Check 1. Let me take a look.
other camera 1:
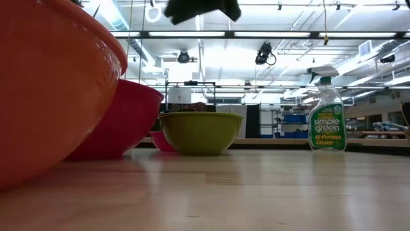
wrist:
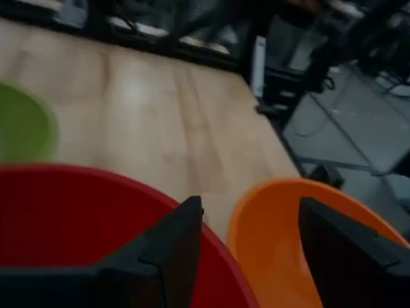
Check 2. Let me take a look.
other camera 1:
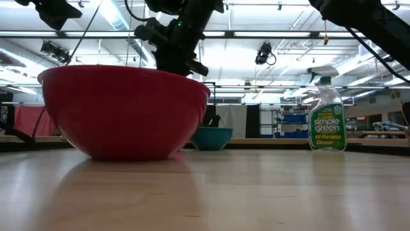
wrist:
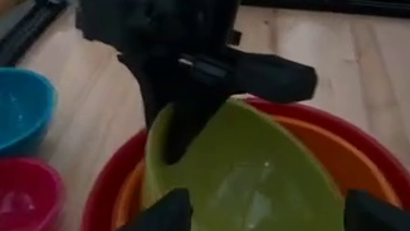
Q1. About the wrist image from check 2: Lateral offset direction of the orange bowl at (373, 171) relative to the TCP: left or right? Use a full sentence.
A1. Horizontally, the orange bowl at (373, 171) is offset from the gripper to the right.

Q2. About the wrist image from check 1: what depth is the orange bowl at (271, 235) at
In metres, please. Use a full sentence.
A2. The depth of the orange bowl at (271, 235) is 0.352 meters.

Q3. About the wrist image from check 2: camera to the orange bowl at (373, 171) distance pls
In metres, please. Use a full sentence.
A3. The orange bowl at (373, 171) is at a depth of 0.358 meters.

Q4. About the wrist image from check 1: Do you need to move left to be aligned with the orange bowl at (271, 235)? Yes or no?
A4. no

